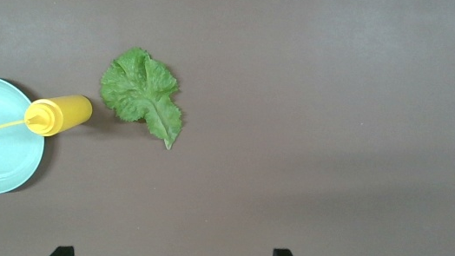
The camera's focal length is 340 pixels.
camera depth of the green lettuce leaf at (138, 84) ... 546 millimeters
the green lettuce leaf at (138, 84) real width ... 140 millimeters
